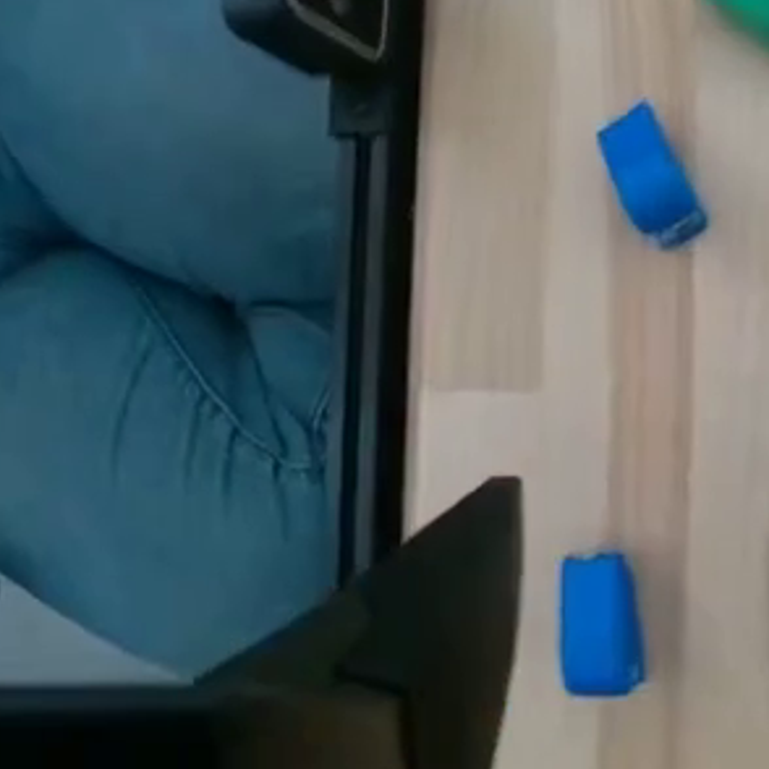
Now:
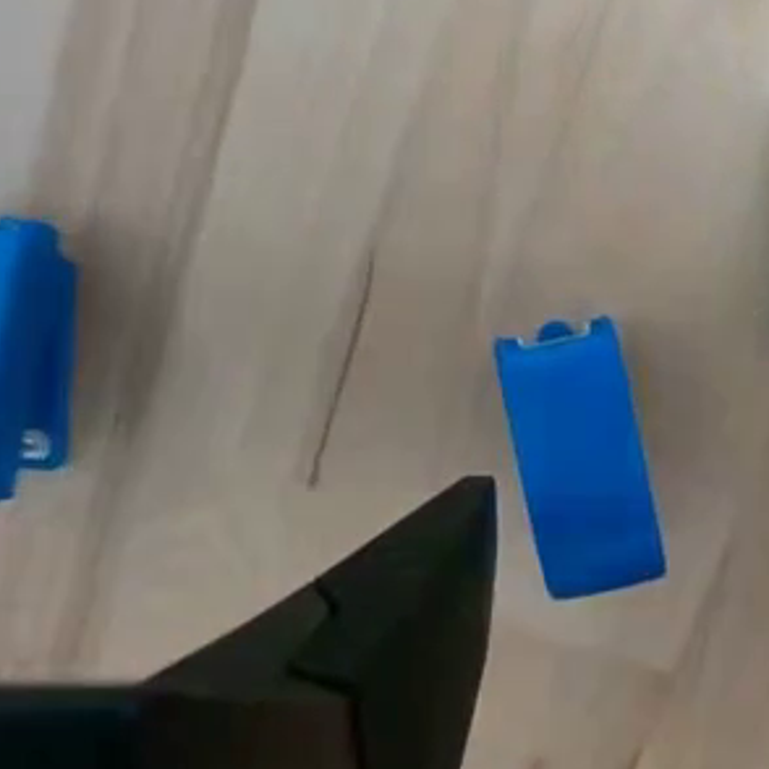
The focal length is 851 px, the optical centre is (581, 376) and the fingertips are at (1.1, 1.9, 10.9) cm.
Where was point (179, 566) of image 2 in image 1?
[716, 729]
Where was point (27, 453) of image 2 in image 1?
[630, 677]
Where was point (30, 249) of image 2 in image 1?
[615, 568]
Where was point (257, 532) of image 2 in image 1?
[753, 699]
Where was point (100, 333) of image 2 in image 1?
[652, 603]
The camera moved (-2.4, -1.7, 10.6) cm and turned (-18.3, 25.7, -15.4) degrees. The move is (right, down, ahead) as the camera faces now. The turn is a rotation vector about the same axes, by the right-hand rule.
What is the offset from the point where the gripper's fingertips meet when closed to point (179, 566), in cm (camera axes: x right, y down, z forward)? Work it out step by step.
Same point in image 1: (716, 729)
Lens distortion: small
Without the rotation = (716, 729) rotated by (18.3, -25.7, 15.4) degrees = (270, 418)
Parallax in y = 418 - 566 = -148 px
Pixels from centre = 418 - 376 = 42 px
Depth = (focal length * move down - pixels from centre * move ahead) / parallax = (851 * (-1.7) - 42 * 10.6) / (-148) = (-1446.7 - 445.2) / (-148) = -1891.9 / (-148) = 12.8 cm
Right of the camera = (x - centre x) * depth / focal length = (179 - 581) * 12.8 / 851 = -6.0 cm
Down from the camera = (y - centre y) * depth / focal length = (566 - 376) * 12.8 / 851 = 2.9 cm
Offset = (right, down, depth) - fingertips = (-6.0, 2.9, 12.8) - (1.1, 1.9, 10.9) = (-7.1, 1.0, 1.9) cm
If I closed now, would that point be between the fingertips? no
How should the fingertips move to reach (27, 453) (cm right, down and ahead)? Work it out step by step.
Same point in image 1: (630, 677)
Lens distortion: small
Without the rotation = (630, 677) rotated by (18.3, -25.7, 15.4) degrees = (190, 355)
Parallax in x = 190 - 27 = 163 px
Pixels from centre = 190 - 581 = -391 px
Depth = (focal length * move right - pixels from centre * move ahead) / parallax = (851 * (-2.4) - (-391) * 10.6) / 163 = (-2042.4 - (-4144.6)) / 163 = 2102.2 / 163 = 12.9 cm
Right of the camera = (x - centre x) * depth / focal length = (27 - 581) * 12.9 / 851 = -8.4 cm
Down from the camera = (y - centre y) * depth / focal length = (453 - 376) * 12.9 / 851 = 1.2 cm
Offset = (right, down, depth) - fingertips = (-8.4, 1.2, 12.9) - (1.1, 1.9, 10.9) = (-9.5, -0.7, 2.0) cm
If I closed now, would that point be between the fingertips? no
